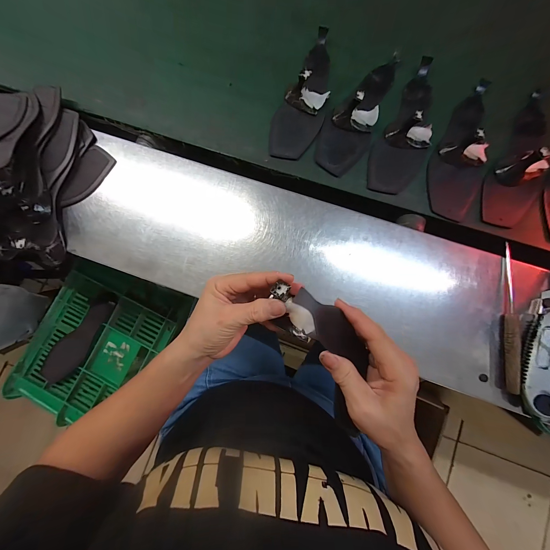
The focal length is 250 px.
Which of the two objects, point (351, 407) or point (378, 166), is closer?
point (351, 407)

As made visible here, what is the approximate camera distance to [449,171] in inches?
15.24

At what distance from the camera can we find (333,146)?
40.3cm

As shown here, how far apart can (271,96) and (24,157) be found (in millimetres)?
386

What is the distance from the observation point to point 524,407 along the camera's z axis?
32.1 centimetres

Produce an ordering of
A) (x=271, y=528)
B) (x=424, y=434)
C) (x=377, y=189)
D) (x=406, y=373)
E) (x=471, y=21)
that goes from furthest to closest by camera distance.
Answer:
(x=424, y=434) → (x=471, y=21) → (x=377, y=189) → (x=406, y=373) → (x=271, y=528)

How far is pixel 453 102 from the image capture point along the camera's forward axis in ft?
1.34

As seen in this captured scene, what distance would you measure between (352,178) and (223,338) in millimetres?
313

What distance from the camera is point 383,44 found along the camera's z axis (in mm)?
433

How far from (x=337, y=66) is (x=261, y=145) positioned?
190 millimetres

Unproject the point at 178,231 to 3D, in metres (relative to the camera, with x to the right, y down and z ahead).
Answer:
(-0.144, -0.066, 0.371)

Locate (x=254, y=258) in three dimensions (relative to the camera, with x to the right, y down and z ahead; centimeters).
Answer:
(-3.0, -2.3, 36.2)

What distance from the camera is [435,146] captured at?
0.40 metres

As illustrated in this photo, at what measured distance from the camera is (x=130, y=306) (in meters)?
0.58

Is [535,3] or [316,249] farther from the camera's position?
[535,3]

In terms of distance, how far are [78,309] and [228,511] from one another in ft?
2.06

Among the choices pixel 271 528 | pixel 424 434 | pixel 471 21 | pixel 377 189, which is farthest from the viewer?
pixel 424 434

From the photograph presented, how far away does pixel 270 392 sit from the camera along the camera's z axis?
352mm

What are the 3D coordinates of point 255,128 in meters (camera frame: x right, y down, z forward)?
(-0.033, -0.250, 0.424)

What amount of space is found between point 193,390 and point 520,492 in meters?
1.56

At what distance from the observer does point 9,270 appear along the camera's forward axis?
84.7cm

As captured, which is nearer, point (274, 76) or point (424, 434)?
point (274, 76)

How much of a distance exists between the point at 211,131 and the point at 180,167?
0.10m
